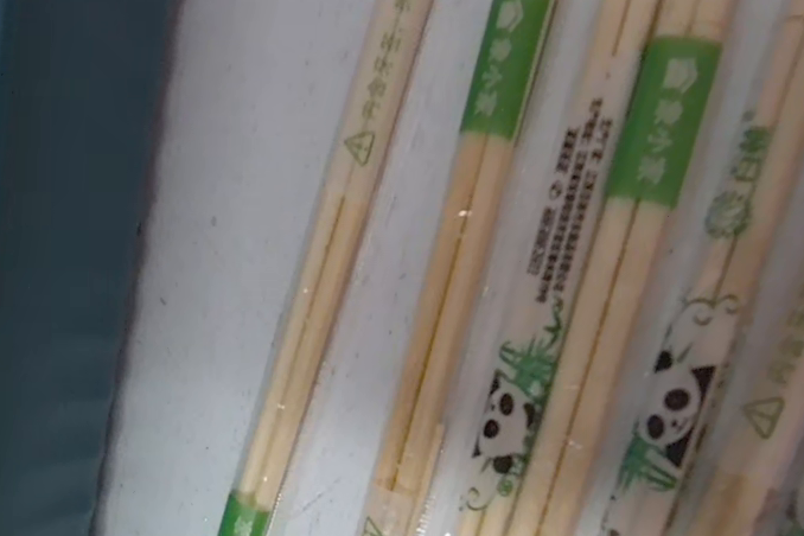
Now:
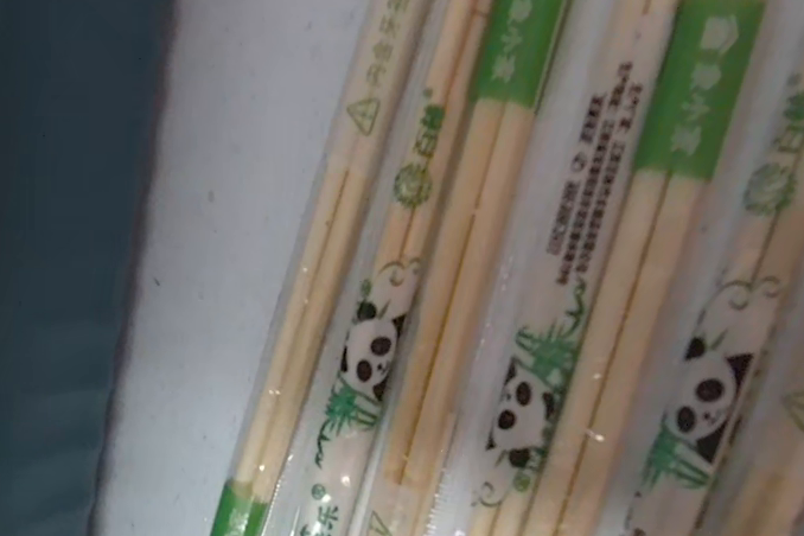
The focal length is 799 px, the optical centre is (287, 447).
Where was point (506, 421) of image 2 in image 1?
[491, 430]
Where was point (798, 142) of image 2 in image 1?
[753, 172]
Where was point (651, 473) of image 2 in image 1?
[625, 477]
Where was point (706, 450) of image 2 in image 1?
[674, 455]
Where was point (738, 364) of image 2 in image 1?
[702, 375]
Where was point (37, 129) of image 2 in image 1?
[53, 158]
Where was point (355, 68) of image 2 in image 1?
[348, 102]
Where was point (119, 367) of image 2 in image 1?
[125, 381]
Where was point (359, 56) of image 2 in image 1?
[353, 91]
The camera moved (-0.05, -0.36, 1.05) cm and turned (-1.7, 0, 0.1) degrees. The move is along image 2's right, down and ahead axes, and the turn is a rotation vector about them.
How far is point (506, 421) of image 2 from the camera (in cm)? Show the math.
Same point in image 1: (491, 430)
Lens distortion: small
With the camera's turn undone = (491, 430) rotated by (1.7, 0, -0.1) degrees = (491, 406)
Shift in x = 491 - 506 = -15 px
Pixels from centre = 491 - 287 = 204 px
Depth = (focal length · move right - pixels from centre · move ahead) / shift = (799 · (-0.05) - 204 · 1.05) / (-15) = (-39.95 - 214.2) / (-15) = -254.15 / (-15) = 16.9 cm
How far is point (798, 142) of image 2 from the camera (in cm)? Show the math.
Same point in image 1: (753, 172)
Lens distortion: small, but non-square pixels can throw off triangulation
Depth ≈ 13.1 cm
